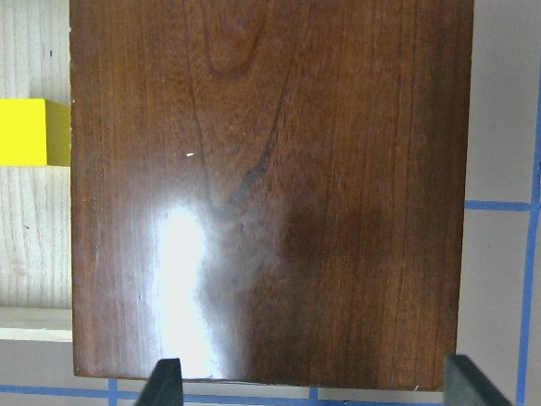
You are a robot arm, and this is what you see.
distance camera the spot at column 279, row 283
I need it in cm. 29.2 cm
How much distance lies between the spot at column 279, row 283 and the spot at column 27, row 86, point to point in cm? 28.4 cm
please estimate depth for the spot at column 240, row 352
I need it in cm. 29.7 cm
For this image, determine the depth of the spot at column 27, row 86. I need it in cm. 38.5 cm
